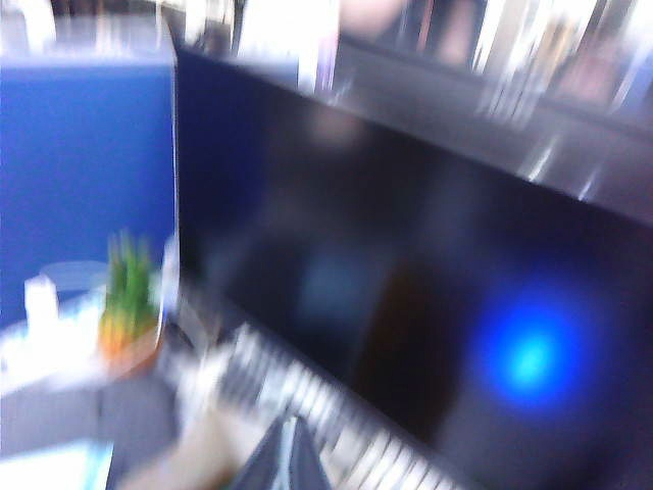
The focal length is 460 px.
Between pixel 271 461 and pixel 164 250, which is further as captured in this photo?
pixel 164 250

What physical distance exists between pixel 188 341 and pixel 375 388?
416 mm

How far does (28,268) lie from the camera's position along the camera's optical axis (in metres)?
0.76

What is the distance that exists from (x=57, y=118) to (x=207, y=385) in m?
0.47

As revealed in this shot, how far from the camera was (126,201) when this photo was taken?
0.85 m

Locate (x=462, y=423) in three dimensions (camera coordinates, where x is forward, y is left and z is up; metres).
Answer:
(0.479, -0.134, -0.184)

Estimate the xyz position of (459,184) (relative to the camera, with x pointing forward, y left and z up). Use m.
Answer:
(0.390, -0.107, 0.050)

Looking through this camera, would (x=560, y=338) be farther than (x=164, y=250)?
No

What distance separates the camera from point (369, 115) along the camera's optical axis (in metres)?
0.42

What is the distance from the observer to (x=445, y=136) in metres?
0.39

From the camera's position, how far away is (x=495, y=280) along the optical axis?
402 millimetres

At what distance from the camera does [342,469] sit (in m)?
0.66

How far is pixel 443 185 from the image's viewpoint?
1.311 feet

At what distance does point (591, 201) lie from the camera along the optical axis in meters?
0.34

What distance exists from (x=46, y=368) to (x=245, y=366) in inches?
12.40

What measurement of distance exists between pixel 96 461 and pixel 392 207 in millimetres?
505

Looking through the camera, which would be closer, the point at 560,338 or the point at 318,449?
the point at 560,338

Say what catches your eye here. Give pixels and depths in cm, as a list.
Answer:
- keyboard [306,397]: 75.6 cm
